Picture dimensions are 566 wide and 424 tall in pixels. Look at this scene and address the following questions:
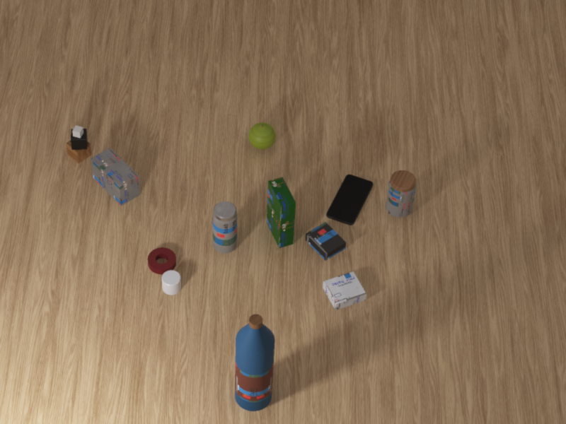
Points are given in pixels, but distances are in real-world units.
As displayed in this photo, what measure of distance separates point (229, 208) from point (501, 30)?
114.9cm

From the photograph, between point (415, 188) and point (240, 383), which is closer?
point (240, 383)

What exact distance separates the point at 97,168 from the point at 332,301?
71.8 centimetres

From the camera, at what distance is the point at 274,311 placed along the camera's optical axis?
11.727 feet

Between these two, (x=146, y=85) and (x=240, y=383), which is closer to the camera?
(x=240, y=383)

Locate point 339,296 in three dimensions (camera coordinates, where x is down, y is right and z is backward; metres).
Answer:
(0.210, 0.139, -3.577)

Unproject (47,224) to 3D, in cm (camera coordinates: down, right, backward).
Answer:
(3.2, -60.8, -372.6)

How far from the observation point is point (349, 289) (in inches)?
141.43

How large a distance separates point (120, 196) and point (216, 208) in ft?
0.98

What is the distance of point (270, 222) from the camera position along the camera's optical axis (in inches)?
146.25

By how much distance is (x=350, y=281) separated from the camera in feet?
11.84

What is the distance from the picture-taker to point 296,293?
11.852 ft

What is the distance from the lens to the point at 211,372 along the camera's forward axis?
3454 mm

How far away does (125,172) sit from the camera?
12.287 feet

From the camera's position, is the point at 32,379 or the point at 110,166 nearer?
the point at 32,379

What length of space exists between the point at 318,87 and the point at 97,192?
2.349 feet

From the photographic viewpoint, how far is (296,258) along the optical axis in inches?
145.03
